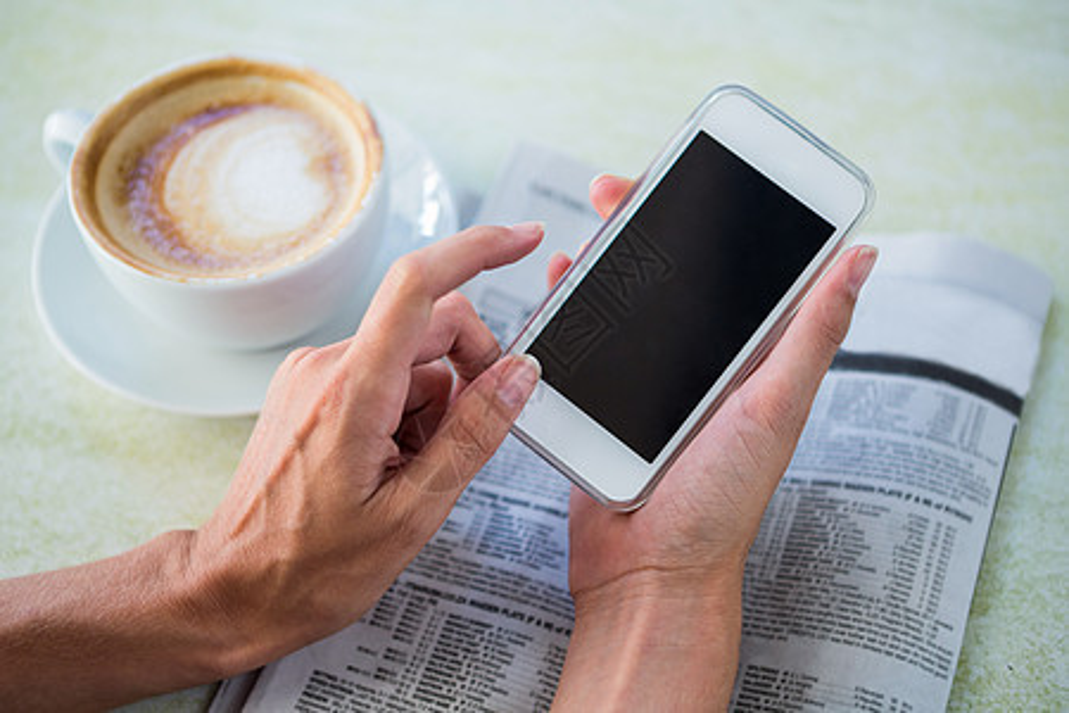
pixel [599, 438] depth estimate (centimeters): 41.9
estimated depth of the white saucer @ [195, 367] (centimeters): 47.6
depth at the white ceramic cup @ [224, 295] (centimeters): 43.8
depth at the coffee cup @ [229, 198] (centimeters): 46.8
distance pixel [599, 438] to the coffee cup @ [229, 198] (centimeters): 15.2
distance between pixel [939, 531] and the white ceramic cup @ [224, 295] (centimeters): 23.7
